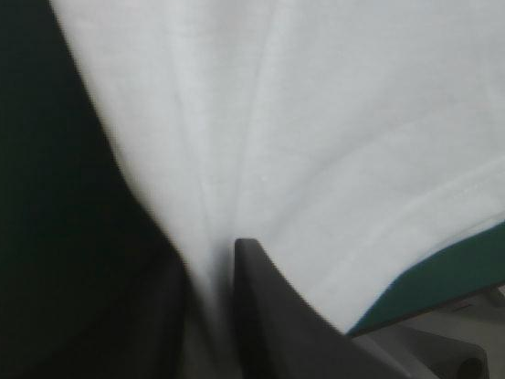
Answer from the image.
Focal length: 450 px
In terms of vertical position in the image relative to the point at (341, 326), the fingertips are further up.
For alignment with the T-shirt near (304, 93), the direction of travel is right.
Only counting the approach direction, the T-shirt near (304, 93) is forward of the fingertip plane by 5 cm.
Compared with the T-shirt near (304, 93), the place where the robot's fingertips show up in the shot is lower.
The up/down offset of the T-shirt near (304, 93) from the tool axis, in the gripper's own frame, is 4 cm up.
